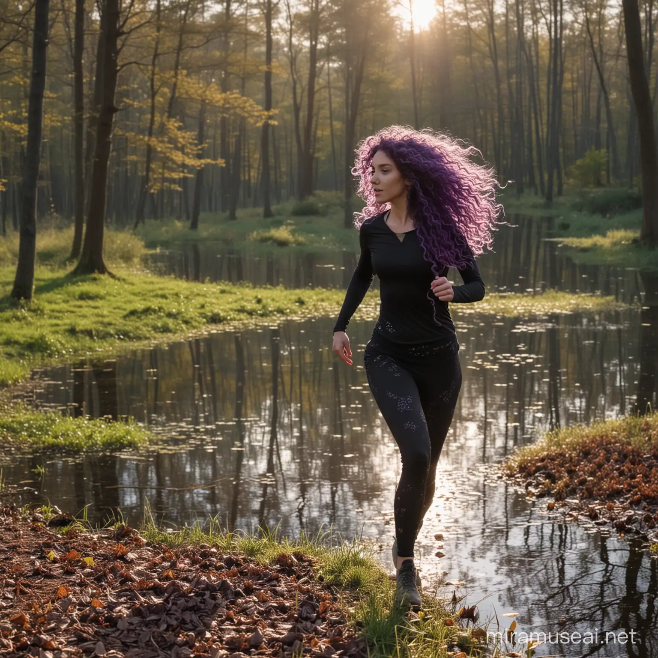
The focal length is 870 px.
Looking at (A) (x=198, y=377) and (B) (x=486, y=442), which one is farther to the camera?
(A) (x=198, y=377)

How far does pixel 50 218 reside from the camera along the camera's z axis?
144ft

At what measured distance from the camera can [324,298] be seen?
778 inches

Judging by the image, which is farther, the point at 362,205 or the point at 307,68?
the point at 307,68

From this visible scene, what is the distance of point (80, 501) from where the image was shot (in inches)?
276

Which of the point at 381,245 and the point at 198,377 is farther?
the point at 198,377

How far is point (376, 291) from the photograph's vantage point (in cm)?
2214

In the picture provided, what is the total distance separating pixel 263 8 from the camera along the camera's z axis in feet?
149

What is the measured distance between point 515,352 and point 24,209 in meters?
9.57

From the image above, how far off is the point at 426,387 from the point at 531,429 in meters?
4.78

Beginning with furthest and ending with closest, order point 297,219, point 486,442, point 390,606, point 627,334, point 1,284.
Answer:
point 297,219 → point 1,284 → point 627,334 → point 486,442 → point 390,606

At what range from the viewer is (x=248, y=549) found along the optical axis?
18.0 feet

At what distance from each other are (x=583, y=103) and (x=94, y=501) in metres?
75.9

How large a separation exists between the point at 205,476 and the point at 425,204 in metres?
3.98

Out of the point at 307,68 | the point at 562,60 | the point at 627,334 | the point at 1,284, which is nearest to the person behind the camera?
the point at 627,334

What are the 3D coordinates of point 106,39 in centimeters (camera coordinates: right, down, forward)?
(-515, -670, 2008)

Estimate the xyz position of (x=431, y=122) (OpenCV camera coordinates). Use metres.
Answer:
(8.85, -17.79, 74.88)

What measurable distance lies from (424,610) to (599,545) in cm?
193

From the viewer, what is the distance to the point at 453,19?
62.3m

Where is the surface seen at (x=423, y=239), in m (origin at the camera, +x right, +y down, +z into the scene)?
(0.51, -0.48, 4.70)

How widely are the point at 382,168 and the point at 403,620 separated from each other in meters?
2.42

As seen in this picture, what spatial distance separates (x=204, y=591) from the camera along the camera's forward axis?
4.49 meters

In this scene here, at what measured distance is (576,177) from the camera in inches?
2203
